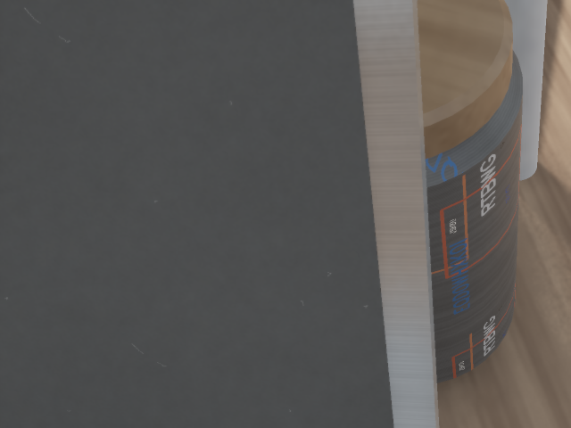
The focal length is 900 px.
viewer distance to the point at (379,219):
16.3 cm
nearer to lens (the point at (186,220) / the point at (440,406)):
the point at (186,220)
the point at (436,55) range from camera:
20.6 cm
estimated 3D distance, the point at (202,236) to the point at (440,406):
15.1 cm
